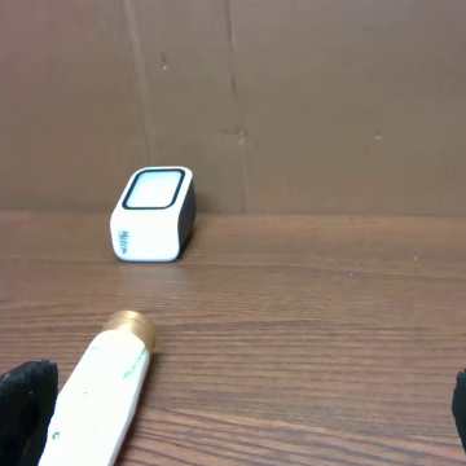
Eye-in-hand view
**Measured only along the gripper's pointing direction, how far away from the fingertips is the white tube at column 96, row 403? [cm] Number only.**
14.2

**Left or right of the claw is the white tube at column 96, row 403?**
left

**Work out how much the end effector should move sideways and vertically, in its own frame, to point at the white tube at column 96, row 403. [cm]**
11.1 to the left, 15.8 down

